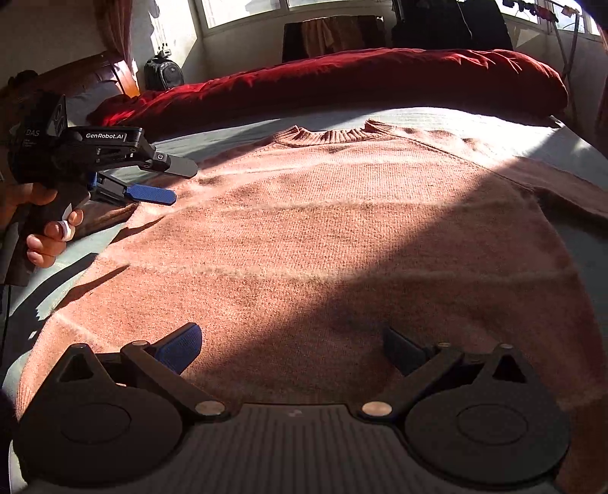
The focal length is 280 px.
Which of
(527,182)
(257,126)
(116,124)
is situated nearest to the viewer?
(527,182)

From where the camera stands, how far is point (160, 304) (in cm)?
20.1

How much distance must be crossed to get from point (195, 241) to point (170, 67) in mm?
1945

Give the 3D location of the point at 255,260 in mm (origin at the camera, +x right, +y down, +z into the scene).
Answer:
(-30, -1, 218)

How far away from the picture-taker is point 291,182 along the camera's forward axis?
0.967ft

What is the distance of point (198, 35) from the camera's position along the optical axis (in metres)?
1.864

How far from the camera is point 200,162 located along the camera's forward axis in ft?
1.473

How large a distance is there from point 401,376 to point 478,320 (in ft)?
0.195

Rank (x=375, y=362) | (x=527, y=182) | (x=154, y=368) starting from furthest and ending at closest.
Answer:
1. (x=527, y=182)
2. (x=375, y=362)
3. (x=154, y=368)

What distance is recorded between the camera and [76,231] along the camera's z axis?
349mm

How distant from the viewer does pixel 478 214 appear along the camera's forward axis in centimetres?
20.2

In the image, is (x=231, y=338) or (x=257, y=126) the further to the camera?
(x=257, y=126)

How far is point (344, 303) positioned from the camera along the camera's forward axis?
17.2 centimetres

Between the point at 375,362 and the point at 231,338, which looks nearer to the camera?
the point at 375,362

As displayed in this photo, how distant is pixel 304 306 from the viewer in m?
0.177

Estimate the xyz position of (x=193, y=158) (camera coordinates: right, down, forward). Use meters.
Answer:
(-0.199, -0.205, 0.513)

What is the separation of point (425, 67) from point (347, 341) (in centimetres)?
73.4

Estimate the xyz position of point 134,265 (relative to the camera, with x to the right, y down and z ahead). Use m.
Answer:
(-0.156, 0.004, 0.247)

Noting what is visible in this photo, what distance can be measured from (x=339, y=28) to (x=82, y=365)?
1.885 meters

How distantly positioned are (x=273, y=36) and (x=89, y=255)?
7.898 feet

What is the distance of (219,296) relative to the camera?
19.8 centimetres

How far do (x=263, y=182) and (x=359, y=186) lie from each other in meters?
0.105

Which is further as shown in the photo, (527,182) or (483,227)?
(527,182)
